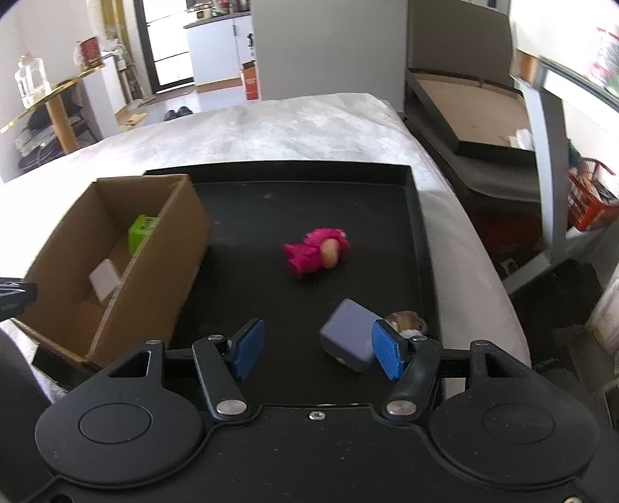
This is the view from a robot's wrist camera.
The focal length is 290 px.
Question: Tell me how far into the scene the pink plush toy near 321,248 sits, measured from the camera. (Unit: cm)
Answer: Approximately 24.8 centimeters

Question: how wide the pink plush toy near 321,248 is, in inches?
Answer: Approximately 1.4 inches

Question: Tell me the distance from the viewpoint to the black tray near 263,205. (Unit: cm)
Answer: Approximately 32.6 centimeters

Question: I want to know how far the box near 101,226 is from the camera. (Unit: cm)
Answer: Approximately 25.8 centimeters

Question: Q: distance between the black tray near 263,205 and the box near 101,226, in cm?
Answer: Approximately 19.4 centimeters

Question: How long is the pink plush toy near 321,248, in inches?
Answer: Approximately 2.1 inches

